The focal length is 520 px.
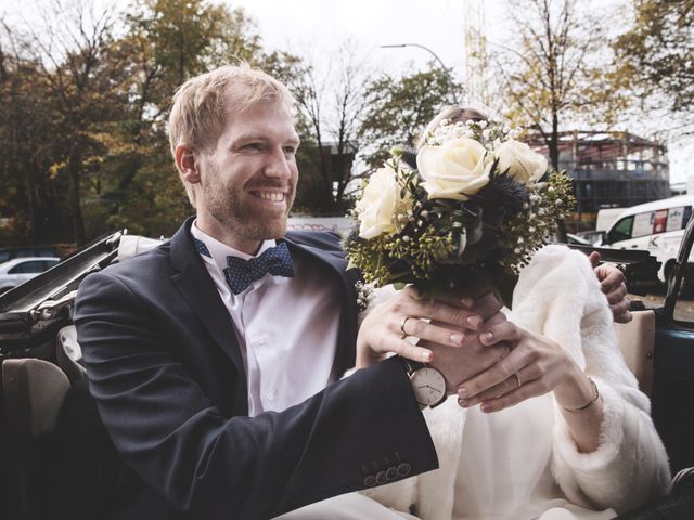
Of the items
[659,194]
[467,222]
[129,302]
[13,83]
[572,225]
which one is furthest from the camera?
[659,194]

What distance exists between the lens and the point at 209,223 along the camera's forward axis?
7.82ft

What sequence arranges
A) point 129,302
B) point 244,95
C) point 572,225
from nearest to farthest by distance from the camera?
1. point 129,302
2. point 244,95
3. point 572,225

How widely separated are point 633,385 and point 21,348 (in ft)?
8.23

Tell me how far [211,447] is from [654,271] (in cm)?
305

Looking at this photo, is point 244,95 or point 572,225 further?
point 572,225

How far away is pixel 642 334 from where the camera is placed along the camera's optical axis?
2.67 metres

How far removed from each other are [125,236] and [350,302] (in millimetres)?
1907

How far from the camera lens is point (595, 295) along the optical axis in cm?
209

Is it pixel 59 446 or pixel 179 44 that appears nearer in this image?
pixel 59 446

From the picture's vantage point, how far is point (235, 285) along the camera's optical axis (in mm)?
2230

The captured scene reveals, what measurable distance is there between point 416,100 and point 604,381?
31259 millimetres

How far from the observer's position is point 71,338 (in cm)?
257

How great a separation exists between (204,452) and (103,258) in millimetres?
2146

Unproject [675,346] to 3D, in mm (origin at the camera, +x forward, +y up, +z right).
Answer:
(2631, -433, 1646)

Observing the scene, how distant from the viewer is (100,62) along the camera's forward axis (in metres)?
22.2

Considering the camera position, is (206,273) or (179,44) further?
(179,44)

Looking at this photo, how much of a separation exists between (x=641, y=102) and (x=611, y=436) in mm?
19910

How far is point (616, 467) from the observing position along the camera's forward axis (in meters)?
1.74

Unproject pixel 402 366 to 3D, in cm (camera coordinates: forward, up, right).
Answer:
(147, -30, 16)

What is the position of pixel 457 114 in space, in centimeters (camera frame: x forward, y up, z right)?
(262, 73, 55)

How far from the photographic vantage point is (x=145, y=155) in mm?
22594

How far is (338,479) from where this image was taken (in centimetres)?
142
